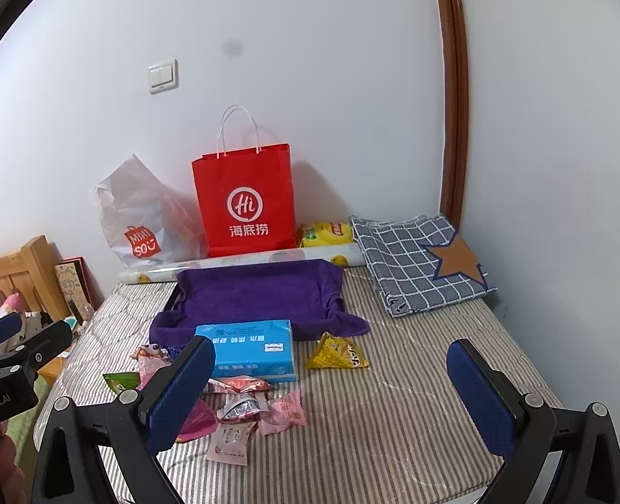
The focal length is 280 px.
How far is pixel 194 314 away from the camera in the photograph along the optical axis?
50.9 cm

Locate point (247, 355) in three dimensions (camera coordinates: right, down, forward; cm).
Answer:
(-8.7, 13.9, 35.0)

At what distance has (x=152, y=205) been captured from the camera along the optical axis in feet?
1.841

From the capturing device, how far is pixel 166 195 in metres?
0.603

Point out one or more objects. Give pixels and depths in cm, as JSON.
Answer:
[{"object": "striped mattress", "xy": [392, 417], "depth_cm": 30.2}]

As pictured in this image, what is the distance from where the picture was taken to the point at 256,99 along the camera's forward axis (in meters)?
0.617

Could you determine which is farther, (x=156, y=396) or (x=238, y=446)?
(x=238, y=446)

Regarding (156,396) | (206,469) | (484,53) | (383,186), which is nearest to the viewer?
(156,396)

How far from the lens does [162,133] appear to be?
24.68 inches

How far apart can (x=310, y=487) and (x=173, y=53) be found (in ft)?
3.037

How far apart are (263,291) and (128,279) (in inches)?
15.09

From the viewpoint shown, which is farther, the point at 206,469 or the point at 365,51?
the point at 365,51

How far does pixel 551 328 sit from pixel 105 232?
1.058 meters

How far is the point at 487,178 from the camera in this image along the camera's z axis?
573mm

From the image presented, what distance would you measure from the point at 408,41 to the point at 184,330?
0.864 m

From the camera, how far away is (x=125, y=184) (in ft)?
1.634

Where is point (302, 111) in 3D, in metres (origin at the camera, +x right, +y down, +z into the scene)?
(-0.023, -0.360, 0.643)

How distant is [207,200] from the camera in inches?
23.91
